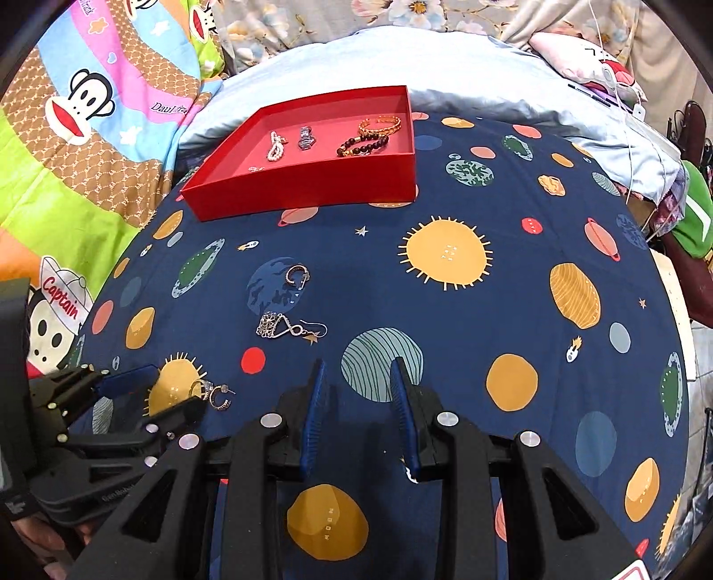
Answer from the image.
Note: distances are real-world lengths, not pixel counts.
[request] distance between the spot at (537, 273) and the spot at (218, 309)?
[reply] 25.1 cm
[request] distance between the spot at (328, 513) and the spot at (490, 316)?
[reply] 15.5 cm
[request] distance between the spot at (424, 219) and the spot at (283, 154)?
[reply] 22.9 cm
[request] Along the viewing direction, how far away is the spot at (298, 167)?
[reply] 20.9 cm
